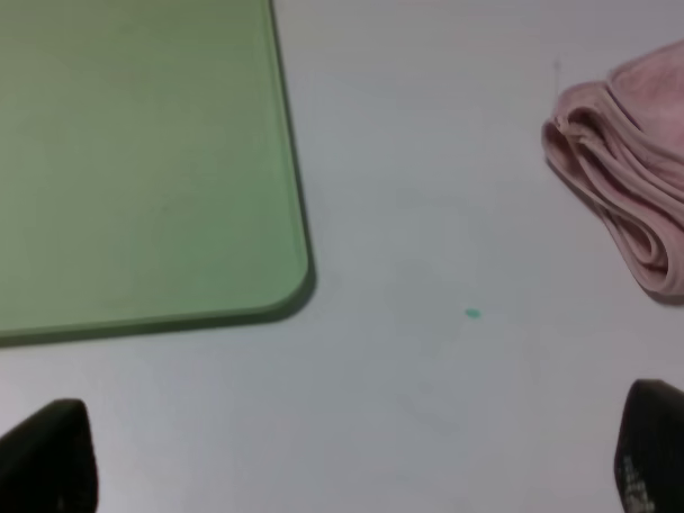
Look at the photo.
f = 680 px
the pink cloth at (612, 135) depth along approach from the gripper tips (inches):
13.0
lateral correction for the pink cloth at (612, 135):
right
